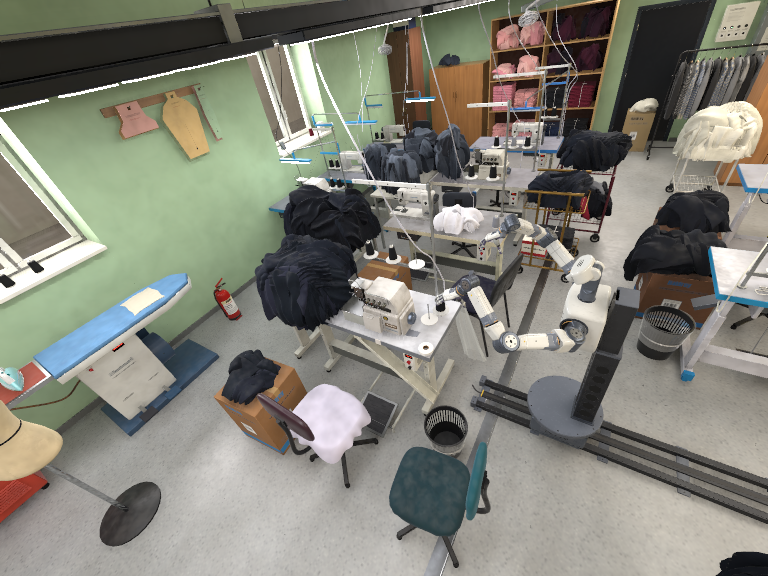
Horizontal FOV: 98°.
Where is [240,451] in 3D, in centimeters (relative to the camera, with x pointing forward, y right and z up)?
(261.4, -113.1, -128.8)

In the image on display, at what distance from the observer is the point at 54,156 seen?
2.60 meters

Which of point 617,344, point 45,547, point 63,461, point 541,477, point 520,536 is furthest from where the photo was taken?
point 63,461

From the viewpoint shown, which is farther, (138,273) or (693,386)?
(138,273)

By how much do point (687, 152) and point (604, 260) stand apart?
1.64 metres

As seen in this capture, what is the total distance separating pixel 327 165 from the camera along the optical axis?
203.06 inches

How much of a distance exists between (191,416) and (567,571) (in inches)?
116.48

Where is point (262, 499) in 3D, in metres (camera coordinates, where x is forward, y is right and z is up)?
(2.312, -0.847, -1.474)

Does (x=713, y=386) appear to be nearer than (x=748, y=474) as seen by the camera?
No

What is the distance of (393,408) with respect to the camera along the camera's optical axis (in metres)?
2.55

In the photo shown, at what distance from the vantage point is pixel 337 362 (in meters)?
3.15

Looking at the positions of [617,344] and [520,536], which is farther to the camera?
[520,536]

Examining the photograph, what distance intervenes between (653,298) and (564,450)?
157.5 cm

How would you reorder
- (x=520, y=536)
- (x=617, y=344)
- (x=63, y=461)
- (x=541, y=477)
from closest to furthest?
1. (x=617, y=344)
2. (x=520, y=536)
3. (x=541, y=477)
4. (x=63, y=461)

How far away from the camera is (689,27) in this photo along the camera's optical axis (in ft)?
16.21

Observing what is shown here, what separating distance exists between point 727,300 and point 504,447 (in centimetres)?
163.8

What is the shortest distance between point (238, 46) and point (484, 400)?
8.500 ft

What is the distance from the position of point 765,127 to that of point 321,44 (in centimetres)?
559.1

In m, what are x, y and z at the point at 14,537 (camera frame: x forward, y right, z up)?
(2.380, -2.651, -1.790)

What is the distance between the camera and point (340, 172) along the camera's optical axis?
16.378 ft

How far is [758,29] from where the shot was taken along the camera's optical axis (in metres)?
4.54

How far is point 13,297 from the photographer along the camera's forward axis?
100.03 inches

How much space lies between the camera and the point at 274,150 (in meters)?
4.28
